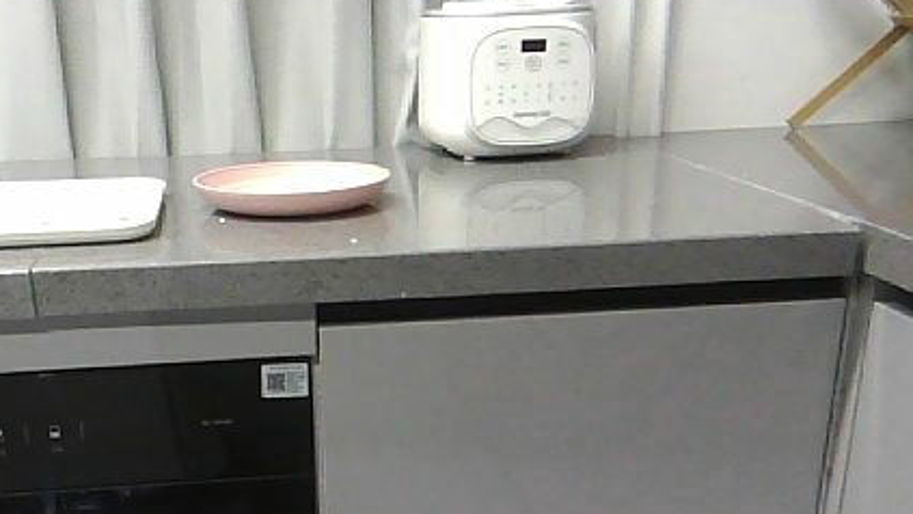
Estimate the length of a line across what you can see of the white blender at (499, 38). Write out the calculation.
True span ≈ 20.5 cm
Edges: (421, 38), (592, 38)
Span in the image = 592 - 421 = 171 px
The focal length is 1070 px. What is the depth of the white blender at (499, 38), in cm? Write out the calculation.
Distance from the camera = focal length * true span / span in the image = 1070 * 20.5 / 171 = 128.3 cm
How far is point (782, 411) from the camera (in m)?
0.960
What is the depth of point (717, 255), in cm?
89.6
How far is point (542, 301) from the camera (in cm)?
90.9
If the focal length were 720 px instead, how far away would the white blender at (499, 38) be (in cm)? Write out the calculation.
Distance from the camera = focal length * true span / span in the image = 720 * 20.5 / 171 = 86.3 cm
